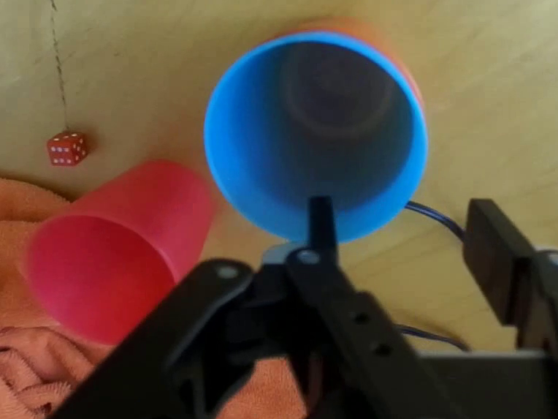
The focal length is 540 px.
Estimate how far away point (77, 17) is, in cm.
28.3
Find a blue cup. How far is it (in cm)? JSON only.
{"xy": [315, 131], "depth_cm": 26.8}
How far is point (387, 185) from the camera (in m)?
0.20
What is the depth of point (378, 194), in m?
0.20
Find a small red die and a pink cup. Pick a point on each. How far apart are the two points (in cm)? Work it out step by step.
Small red die: pixel (69, 143), depth ≈ 30.4 cm
Pink cup: pixel (114, 249), depth ≈ 30.2 cm
Difference in the image plane ≈ 6.5 cm
Depth difference = 30.4 - 30.2 = 0.2 cm
Distance = √(difference in the image plane² + depth difference²) = √(6.5² + 0.2²) = 6.5 cm
